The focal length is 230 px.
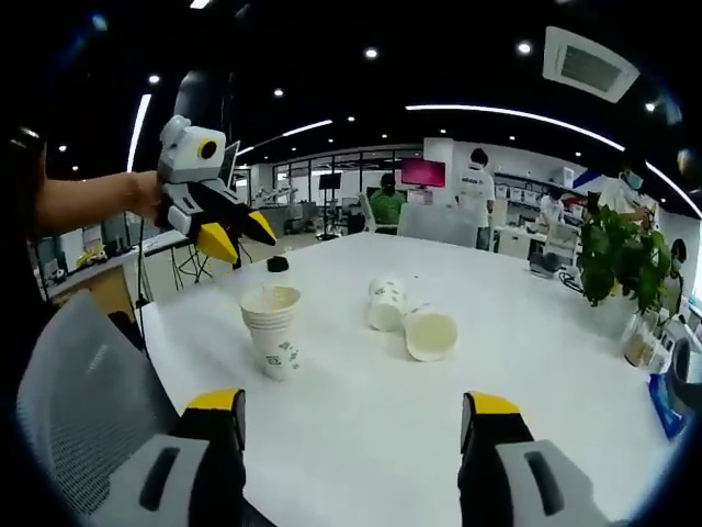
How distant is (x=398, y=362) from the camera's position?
0.303 metres

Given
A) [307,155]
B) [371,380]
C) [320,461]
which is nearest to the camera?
[320,461]

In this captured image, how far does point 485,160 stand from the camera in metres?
1.907

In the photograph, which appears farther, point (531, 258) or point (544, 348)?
point (531, 258)

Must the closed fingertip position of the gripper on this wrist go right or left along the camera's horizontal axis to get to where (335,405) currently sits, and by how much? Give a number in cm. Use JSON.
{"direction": "left", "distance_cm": 3.1}

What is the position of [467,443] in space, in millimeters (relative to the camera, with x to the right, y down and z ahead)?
(49, 67, 71)

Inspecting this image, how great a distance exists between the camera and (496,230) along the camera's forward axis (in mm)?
2310

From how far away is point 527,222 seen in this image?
363.4cm

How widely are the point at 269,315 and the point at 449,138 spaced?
5.360m

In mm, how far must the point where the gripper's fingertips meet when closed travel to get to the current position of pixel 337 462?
118

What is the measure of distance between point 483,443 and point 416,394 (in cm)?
20.2

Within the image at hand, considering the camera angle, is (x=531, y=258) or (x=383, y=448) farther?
(x=531, y=258)

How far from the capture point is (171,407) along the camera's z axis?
19.3 centimetres

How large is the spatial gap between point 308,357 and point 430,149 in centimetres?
524.4

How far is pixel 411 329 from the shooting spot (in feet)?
0.980

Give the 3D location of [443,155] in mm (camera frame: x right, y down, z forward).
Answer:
(1958, -2751, 4127)

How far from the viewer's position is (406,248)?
96.4 cm

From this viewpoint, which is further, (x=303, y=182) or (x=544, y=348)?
(x=303, y=182)

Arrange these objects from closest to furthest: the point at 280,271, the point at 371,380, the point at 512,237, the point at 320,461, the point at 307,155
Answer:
1. the point at 320,461
2. the point at 371,380
3. the point at 280,271
4. the point at 512,237
5. the point at 307,155

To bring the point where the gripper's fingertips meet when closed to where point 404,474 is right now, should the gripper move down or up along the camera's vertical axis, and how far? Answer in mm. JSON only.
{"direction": "down", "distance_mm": 115}

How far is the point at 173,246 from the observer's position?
447 mm

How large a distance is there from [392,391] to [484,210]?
236.4 centimetres

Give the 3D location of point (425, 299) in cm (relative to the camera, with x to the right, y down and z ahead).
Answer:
(16.2, 3.5, 49.6)

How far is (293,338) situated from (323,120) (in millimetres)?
4770

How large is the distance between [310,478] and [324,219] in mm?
5144

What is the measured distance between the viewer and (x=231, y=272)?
660 millimetres

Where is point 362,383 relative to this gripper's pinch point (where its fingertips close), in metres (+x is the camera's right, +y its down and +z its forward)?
(0.001, 0.069, 0.140)
